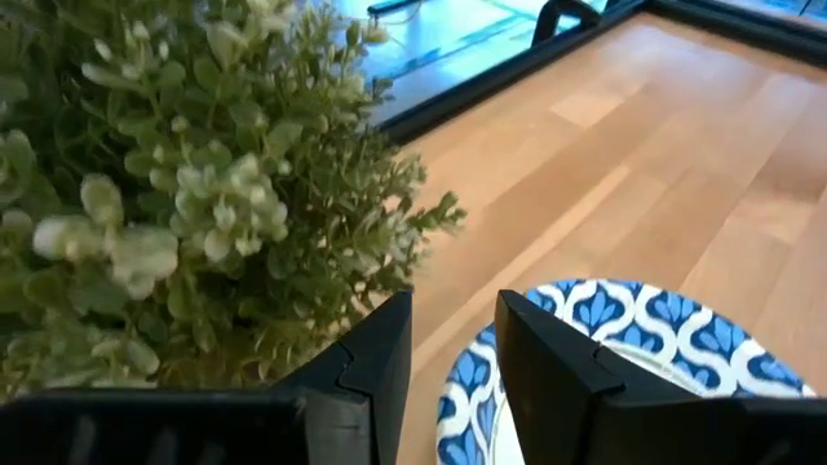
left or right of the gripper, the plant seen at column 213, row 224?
Left.
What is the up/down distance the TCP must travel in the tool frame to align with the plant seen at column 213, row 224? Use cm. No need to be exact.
Up 3 cm.
